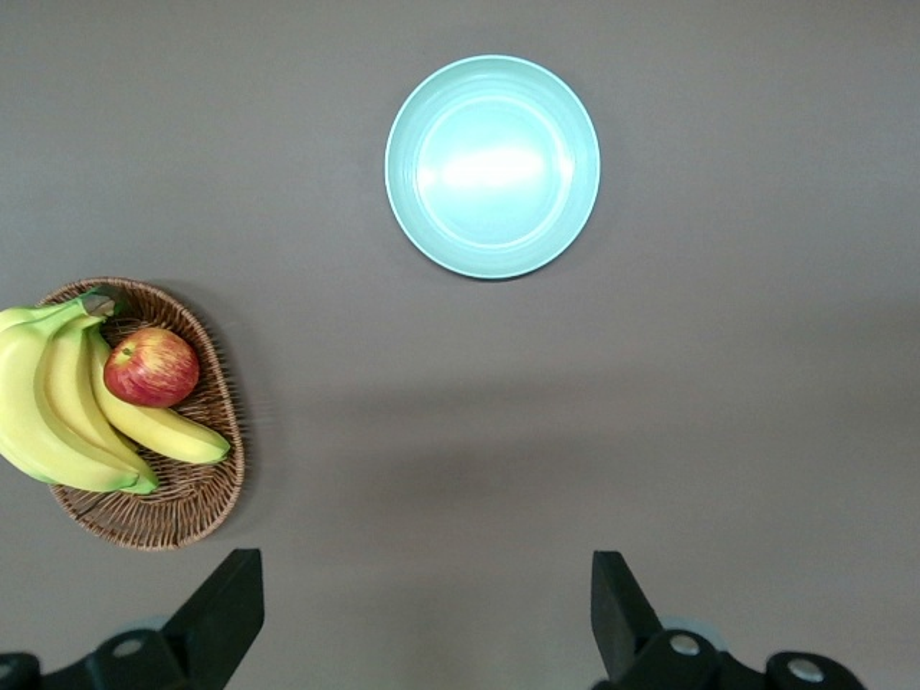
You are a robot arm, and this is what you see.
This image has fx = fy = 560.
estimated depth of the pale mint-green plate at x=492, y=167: 53 centimeters
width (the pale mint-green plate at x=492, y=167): 20 centimeters
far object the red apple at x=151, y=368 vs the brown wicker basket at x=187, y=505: the brown wicker basket
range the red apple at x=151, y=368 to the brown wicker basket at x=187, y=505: 17 centimeters
